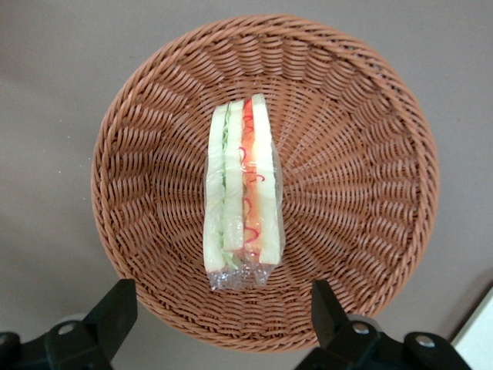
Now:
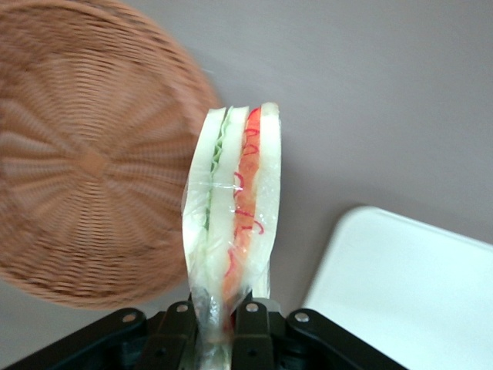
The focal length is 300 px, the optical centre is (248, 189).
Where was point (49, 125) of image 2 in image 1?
hidden
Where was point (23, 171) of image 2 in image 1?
[176, 191]
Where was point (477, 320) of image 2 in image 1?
out of view
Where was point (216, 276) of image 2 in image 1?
moved
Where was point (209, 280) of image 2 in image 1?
moved
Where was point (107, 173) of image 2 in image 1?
hidden
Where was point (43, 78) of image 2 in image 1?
[225, 98]
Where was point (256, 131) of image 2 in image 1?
moved
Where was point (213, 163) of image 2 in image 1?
moved
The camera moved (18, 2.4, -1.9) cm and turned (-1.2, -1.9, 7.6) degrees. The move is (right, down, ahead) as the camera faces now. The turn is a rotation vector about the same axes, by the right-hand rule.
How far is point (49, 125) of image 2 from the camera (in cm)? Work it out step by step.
Same point in image 1: hidden, so can't triangulate
Depth by eye ≈ 30.6 cm
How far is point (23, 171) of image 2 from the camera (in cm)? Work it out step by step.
Same point in image 1: (176, 191)
Lens distortion: small
Corrected for the turn = (176, 191) rotated by (1.2, 1.9, -7.6) degrees = (187, 194)
Parallax in x = 187 − 23 = 164 px
Pixels from centre = 187 − 248 = -61 px
Depth = (focal length × move right − pixels from centre × move ahead) / parallax = (300 × 18 − (-61) × (-1.9)) / 164 = (5400 − 115.9) / 164 = 5284.1 / 164 = 32.2 cm
